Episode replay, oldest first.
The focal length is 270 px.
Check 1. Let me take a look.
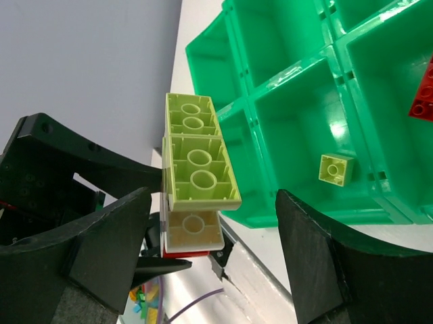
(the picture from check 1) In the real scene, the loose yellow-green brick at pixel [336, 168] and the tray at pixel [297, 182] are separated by 0.05 m, point to point.
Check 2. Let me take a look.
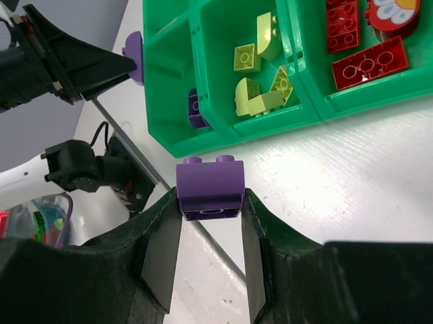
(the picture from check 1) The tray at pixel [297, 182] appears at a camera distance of 0.33 m.
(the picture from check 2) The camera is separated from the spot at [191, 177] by 0.13 m.
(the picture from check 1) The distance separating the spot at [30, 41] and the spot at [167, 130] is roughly 0.53 m.
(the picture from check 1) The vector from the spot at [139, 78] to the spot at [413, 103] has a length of 0.58 m.
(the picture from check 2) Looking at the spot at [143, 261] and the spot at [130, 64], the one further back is the spot at [130, 64].
